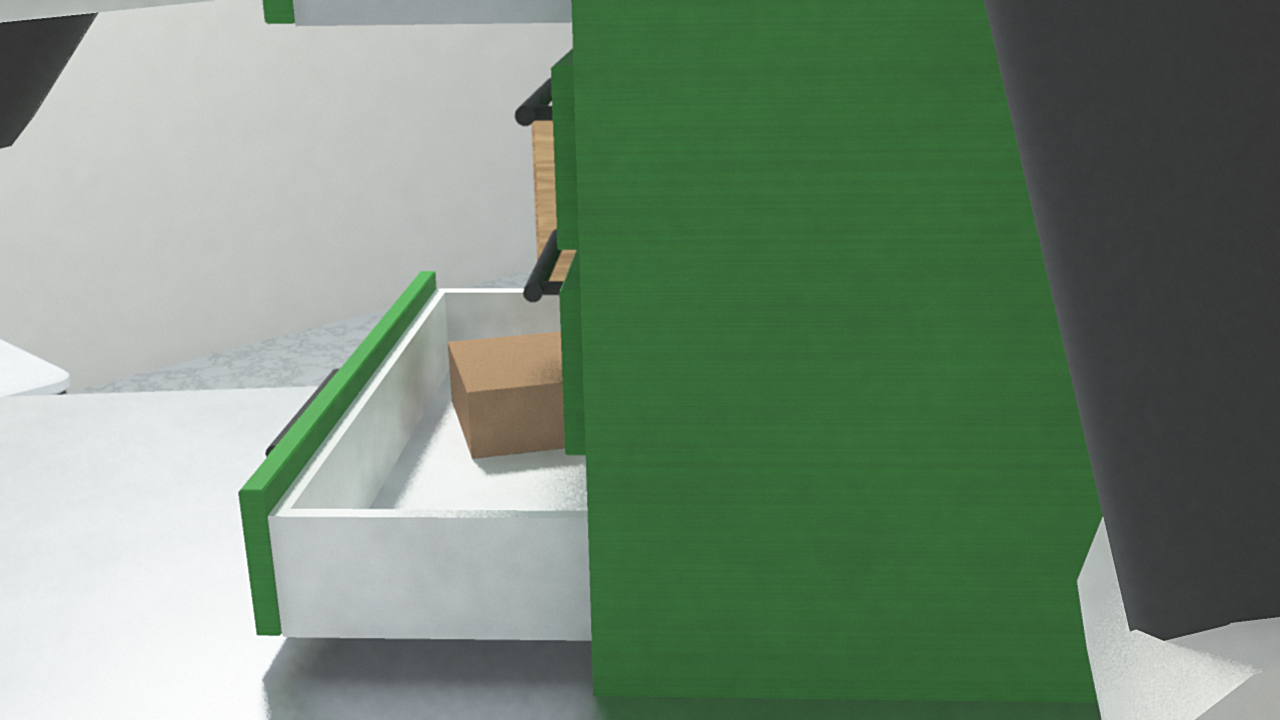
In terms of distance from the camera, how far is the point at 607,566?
22.20 inches

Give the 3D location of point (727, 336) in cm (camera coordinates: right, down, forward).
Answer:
(3.6, -1.0, 52.7)

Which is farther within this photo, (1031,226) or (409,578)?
(409,578)

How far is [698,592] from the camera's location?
1.857 ft

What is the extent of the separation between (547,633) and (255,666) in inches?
5.68

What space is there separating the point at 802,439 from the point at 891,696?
134 millimetres

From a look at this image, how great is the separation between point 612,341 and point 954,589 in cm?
18.9

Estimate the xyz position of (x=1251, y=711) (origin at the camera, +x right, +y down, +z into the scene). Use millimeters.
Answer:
(109, 63, 225)

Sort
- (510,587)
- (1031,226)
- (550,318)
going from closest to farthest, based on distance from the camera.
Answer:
(1031,226) → (510,587) → (550,318)

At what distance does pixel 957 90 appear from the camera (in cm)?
49.0

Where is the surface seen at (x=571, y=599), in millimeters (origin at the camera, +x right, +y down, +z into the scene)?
(-32, 113, 597)

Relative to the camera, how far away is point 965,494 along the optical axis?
0.545 meters

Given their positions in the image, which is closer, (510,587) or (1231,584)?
(1231,584)

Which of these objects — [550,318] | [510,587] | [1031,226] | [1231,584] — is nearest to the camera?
[1231,584]

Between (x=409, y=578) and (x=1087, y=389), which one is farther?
(x=409, y=578)

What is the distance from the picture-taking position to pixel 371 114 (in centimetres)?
407.4

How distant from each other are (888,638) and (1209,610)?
13.24 inches

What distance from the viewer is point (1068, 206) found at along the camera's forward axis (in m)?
0.231

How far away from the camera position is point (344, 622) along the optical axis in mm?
607

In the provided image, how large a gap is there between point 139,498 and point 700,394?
0.440 m

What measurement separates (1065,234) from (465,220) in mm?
4300

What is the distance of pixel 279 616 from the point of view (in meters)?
0.607

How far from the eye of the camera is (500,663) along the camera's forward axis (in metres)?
0.613
